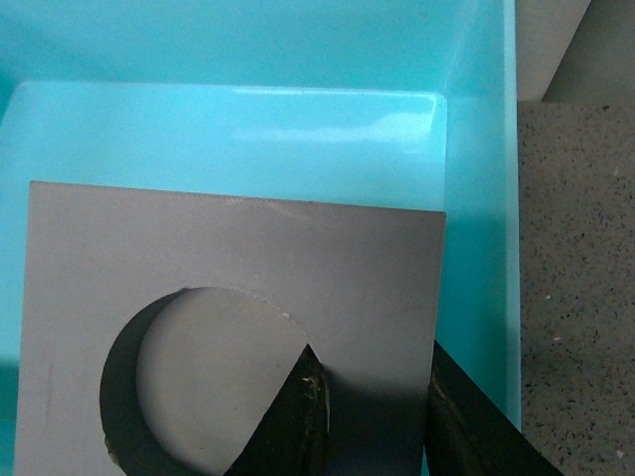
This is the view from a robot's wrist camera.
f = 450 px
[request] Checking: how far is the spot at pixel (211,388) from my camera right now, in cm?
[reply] 10.1 cm
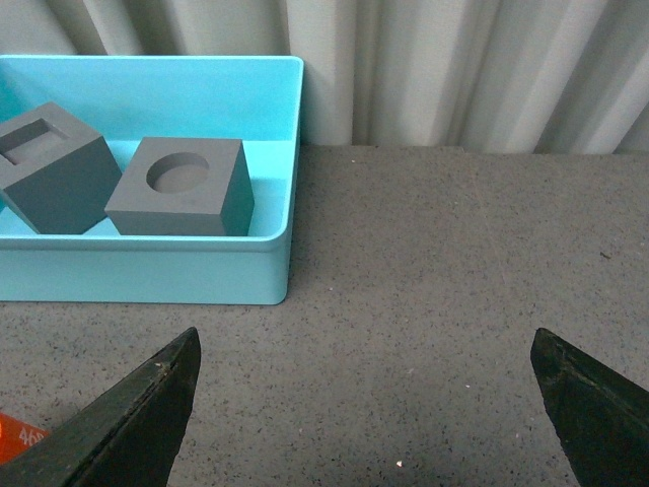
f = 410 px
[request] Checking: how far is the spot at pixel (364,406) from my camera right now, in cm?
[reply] 29.0 cm
